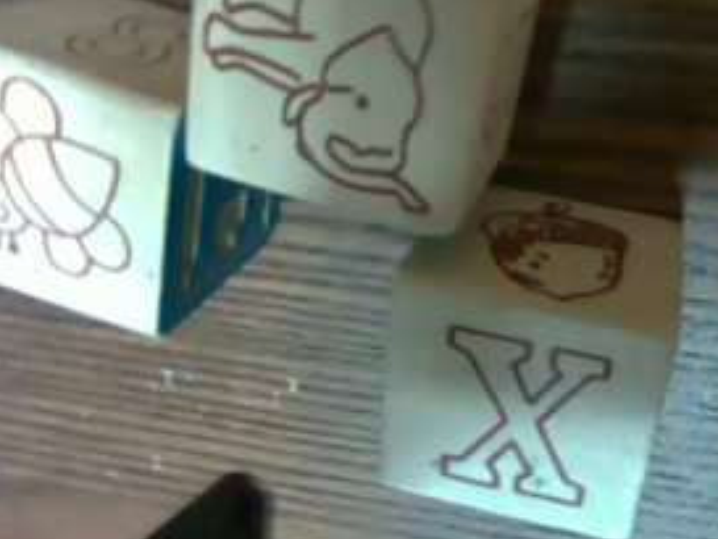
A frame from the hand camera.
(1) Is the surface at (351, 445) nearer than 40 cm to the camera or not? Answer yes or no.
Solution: yes
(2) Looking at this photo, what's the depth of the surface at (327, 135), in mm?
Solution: About 86 mm.
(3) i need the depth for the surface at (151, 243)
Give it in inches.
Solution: Its depth is about 3.9 in.
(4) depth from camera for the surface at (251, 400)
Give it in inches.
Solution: Depth: 5.8 in.
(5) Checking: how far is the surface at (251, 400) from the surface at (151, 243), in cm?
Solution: 5.4 cm or so.
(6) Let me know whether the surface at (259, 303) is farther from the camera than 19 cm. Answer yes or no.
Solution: no
